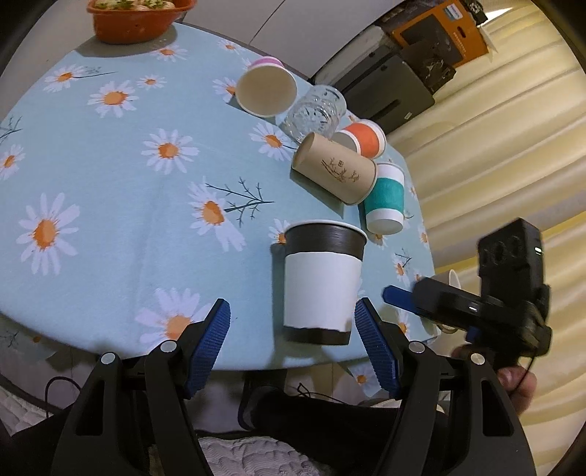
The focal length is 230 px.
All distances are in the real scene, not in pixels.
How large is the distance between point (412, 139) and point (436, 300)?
128.3 cm

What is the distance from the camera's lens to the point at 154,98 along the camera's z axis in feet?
0.569

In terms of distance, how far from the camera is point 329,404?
37.8 cm

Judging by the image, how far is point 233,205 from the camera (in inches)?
7.87

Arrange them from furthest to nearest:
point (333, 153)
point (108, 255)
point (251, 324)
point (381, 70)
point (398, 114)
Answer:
point (398, 114) → point (381, 70) → point (333, 153) → point (251, 324) → point (108, 255)

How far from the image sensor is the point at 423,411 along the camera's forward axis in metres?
0.044

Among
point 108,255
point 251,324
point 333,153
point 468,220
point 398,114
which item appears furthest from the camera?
point 398,114

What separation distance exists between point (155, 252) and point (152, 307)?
4.1 cm

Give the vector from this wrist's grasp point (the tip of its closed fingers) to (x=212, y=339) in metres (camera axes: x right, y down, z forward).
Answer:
(-0.036, 0.008, -0.040)

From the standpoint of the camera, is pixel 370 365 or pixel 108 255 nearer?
pixel 108 255

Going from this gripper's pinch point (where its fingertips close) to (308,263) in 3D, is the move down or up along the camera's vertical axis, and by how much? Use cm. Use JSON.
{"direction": "up", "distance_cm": 2.2}

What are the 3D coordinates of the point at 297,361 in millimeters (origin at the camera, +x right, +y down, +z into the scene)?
(4, 107, 187)

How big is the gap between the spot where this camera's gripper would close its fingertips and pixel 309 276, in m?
0.036

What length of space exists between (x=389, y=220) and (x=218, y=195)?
8.55 inches

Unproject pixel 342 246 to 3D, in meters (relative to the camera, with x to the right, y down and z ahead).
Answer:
(0.037, 0.001, 0.166)

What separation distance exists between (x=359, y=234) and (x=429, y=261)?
0.386 m

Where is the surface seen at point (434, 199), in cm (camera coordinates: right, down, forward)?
(68.7, -22.1, 93.7)

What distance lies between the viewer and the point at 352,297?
0.552 feet

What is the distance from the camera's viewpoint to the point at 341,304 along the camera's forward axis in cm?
16.1

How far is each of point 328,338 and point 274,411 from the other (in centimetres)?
39.1

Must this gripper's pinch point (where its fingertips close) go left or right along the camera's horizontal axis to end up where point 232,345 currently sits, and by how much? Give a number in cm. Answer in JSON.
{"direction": "left", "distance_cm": 4.7}

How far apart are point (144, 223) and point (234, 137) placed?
141mm

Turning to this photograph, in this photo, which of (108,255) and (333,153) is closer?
(108,255)

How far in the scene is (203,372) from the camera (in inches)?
2.98

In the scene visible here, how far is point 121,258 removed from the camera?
12.7 centimetres

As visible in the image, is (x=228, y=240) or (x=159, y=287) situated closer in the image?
(x=159, y=287)

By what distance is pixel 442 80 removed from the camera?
0.793 metres
